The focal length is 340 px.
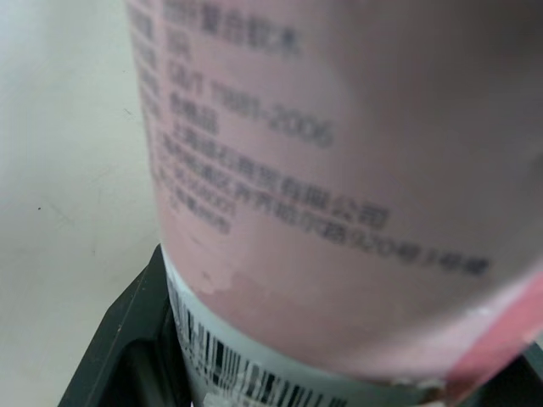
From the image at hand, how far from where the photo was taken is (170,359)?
6.3cm

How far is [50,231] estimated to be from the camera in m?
0.119

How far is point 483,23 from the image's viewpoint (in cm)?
3.9

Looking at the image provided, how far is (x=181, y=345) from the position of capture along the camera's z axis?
0.211 ft

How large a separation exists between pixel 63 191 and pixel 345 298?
114 millimetres

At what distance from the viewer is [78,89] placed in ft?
0.416

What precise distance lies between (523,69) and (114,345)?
74 millimetres

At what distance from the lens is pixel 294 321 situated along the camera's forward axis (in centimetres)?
5.3

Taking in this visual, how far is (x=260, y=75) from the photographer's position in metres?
0.044

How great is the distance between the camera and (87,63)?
12.8 cm

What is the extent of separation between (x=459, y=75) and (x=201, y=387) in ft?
0.219

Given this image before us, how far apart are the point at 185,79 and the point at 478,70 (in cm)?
3.9

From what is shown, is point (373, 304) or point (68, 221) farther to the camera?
point (68, 221)

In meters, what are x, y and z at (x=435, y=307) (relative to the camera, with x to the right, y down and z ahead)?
(0.025, 0.016, 0.052)

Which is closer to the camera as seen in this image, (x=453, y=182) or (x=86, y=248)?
(x=453, y=182)

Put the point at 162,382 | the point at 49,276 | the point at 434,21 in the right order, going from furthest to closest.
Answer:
the point at 49,276 > the point at 162,382 > the point at 434,21

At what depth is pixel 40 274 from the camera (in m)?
0.117

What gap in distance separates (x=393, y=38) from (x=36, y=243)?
0.432ft

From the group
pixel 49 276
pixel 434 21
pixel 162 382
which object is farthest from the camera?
pixel 49 276

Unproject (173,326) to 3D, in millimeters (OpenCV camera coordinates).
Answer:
(-19, 23, 63)

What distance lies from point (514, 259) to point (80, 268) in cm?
12.5

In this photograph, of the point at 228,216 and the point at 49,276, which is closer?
the point at 228,216

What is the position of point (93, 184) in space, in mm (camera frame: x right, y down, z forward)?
(-65, -7, 121)
